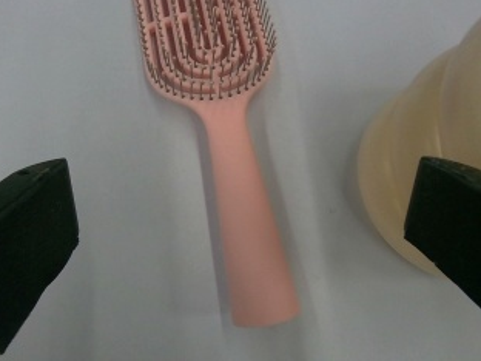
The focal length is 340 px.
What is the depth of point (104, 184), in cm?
17.9
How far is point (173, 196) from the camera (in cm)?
17.8
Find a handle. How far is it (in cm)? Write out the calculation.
Location: (259, 278)
Edges: (216, 113), (268, 324)
Size in the image = sqrt((268 - 216)^2 + (324 - 113)^2) = 217 px
True size: about 9.8 cm
Depth = focal length * true size / size in the image = 340 * 9.8 / 217 = 15.4 cm
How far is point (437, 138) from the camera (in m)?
0.117
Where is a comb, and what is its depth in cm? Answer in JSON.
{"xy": [207, 28], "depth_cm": 18.3}
